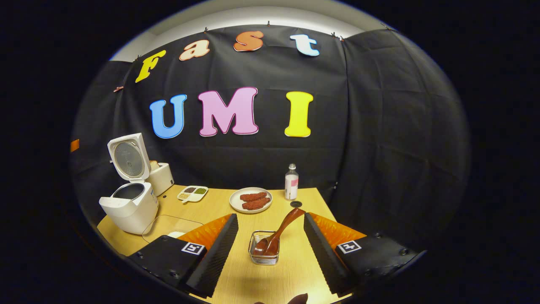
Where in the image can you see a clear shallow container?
[171,223]

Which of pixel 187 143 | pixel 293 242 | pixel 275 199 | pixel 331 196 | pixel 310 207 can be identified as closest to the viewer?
pixel 293 242

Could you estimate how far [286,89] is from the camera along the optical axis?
70.6 centimetres

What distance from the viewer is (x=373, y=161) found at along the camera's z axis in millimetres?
598

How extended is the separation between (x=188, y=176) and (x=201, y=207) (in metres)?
0.39

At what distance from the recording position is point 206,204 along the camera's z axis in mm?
559

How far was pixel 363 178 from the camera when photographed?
66.1cm

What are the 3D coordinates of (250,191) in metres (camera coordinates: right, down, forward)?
(-0.105, 0.216, 0.683)

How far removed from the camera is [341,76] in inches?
27.22

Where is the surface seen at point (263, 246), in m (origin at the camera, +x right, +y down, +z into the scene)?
(-0.016, 0.264, 0.268)

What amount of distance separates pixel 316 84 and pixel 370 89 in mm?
352

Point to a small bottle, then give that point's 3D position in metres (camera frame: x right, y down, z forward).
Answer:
(291, 182), at (0.093, 0.136, 0.581)

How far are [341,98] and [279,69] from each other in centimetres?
45.5

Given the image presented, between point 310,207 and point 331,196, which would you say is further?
point 331,196

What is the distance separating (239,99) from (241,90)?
0.06 m

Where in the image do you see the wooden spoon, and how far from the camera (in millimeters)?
(282, 228), 303 millimeters

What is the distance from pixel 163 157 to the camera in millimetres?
745

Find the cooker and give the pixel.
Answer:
(128, 204)

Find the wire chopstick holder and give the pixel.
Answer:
(263,254)

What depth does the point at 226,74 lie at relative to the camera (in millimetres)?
650

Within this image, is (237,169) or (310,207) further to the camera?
(237,169)

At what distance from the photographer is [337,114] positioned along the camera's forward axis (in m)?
0.76

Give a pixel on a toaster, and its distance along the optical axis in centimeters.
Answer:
[162, 177], 60.5 centimeters
